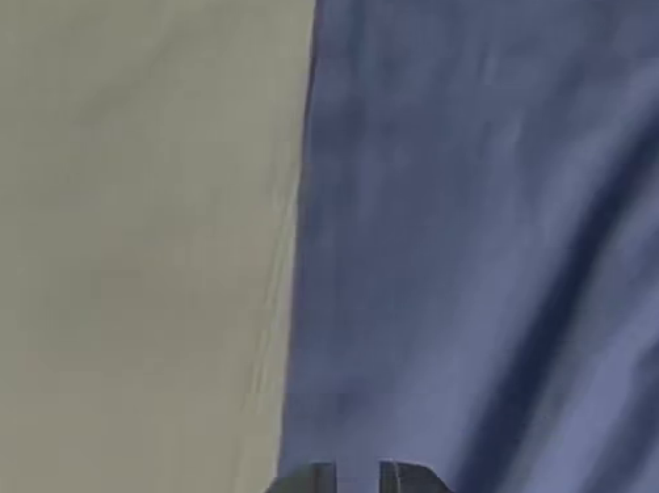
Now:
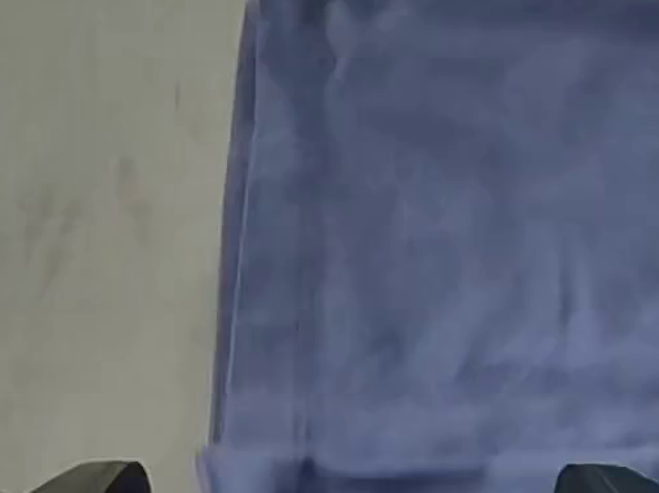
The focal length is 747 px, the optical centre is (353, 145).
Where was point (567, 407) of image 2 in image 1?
[500, 107]
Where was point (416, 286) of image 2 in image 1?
[426, 58]
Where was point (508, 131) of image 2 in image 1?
[478, 3]
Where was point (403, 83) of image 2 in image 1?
out of view
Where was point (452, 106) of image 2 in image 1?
out of view
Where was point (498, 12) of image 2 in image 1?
out of view
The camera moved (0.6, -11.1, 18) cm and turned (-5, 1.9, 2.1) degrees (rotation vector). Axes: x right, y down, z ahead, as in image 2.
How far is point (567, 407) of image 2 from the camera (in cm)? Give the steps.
Match in image 1: (500, 107)
Lens distortion: too large to triangulate
Estimated depth ≈ 16.3 cm
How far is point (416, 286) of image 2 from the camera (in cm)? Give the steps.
Match in image 1: (426, 58)
Lens distortion: small
Corrected for the turn = (426, 58) rotated by (5, -1.9, -2.1) degrees = (397, -11)
Shift in y = -11 − 286 = -297 px
Pixels from centre = -11 − 145 = -156 px
Depth = (focal length × move down − pixels from centre × move ahead) ÷ shift = (747 × (-11.1) − (-156) × 18) ÷ (-297) = (-8291.7 − (-2808)) ÷ (-297) = -5483.7 ÷ (-297) = 18.5 cm
